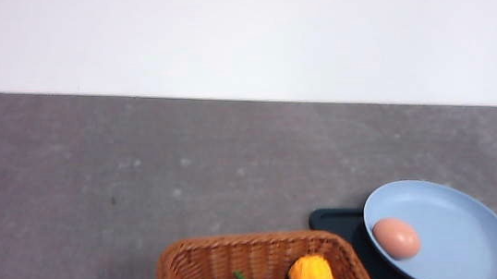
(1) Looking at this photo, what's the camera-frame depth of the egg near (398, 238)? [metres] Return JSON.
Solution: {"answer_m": 0.512}
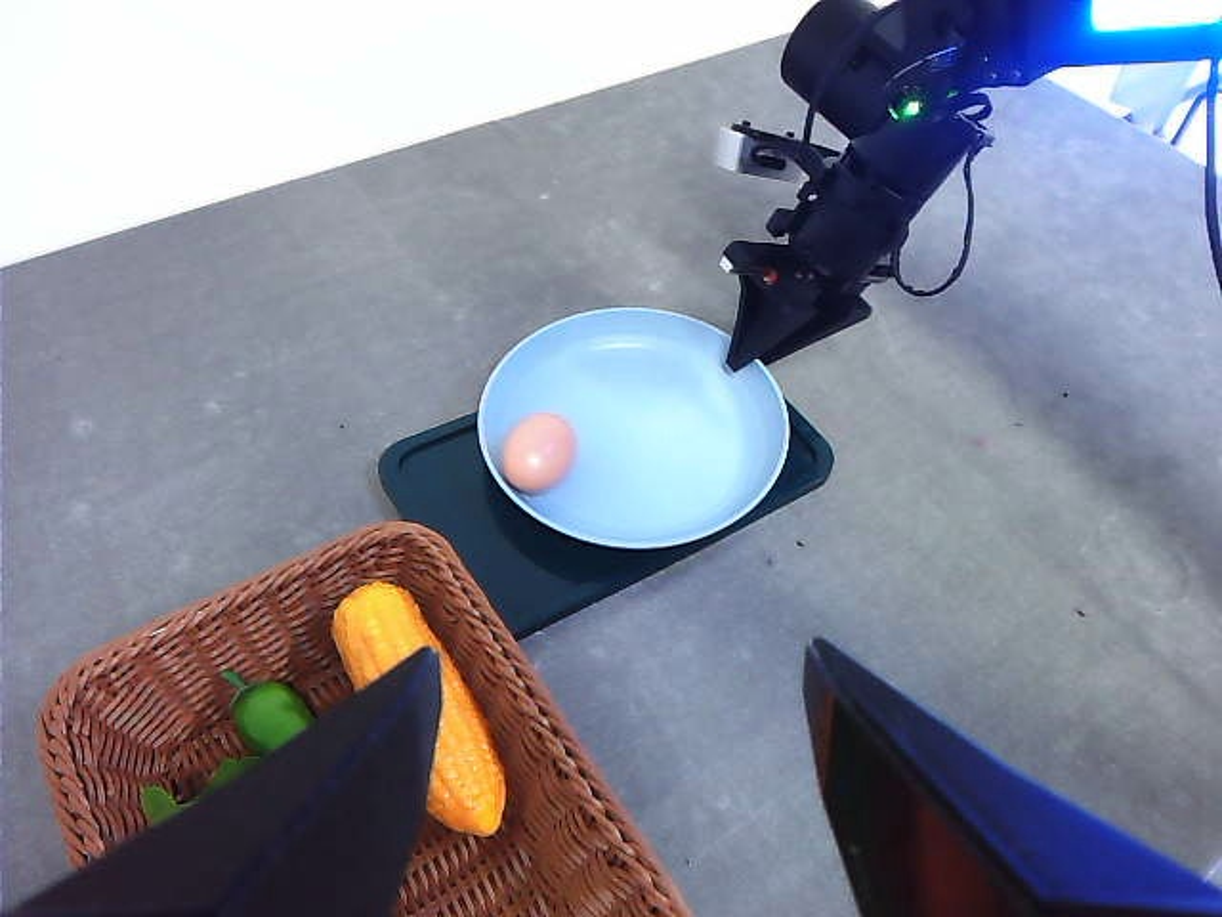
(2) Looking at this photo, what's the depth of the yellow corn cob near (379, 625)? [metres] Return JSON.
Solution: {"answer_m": 0.427}
